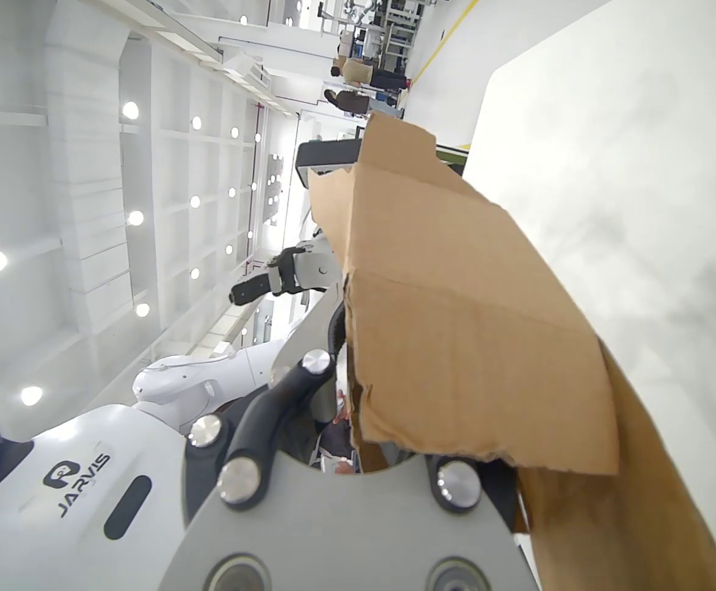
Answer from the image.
**In the actual world, the spot at x=656, y=322 is how far from the carton at x=468, y=336? Tell me briefly.**
Around 9.7 inches, point to point.

**In the actual world, the spot at x=615, y=112 is how far from the spot at x=96, y=463? Tell me briefly.**
Around 26.3 inches, point to point.

**In the actual world, the spot at x=204, y=194 is how far from the spot at x=55, y=352? Tell me briefly.**
Around 136.5 inches, point to point.

**In the actual world, the spot at x=103, y=486 is how far from the spot at x=44, y=226? Tell me briefly.**
Around 176.3 inches, point to point.

